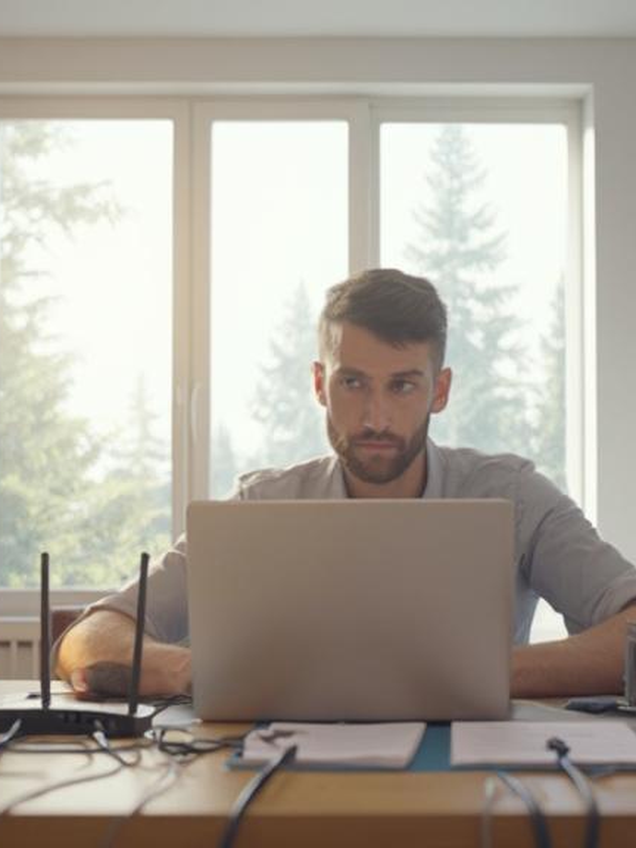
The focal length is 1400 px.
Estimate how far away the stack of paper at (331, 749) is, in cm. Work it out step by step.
Endpoints: (241, 746), (419, 745)
Real size ≈ 18.8 cm
Apparent size = √((419 − 241)² + (746 − 745)²) = 178 px
Distance from the camera = focal length × real size ÷ apparent size = 1400 × 18.8 ÷ 178 = 147.9 cm
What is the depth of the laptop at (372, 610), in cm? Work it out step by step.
Endpoints: (188, 608), (514, 608)
Real size ≈ 37.7 cm
Apparent size = 514 − 188 = 326 px
Distance from the camera = focal length × real size ÷ apparent size = 1400 × 37.7 ÷ 326 = 161.9 cm
